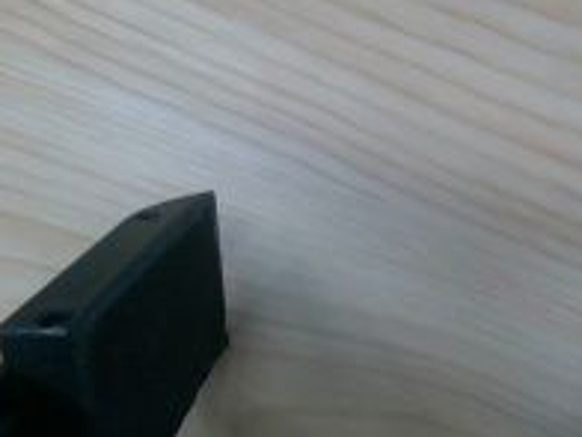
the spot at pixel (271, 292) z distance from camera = 10.8 centimetres
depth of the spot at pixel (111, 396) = 6.7 centimetres
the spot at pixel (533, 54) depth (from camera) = 12.4 centimetres
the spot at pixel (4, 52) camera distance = 13.8 centimetres
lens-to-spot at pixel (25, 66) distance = 13.6 centimetres
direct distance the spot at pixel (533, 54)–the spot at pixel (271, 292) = 7.0 centimetres
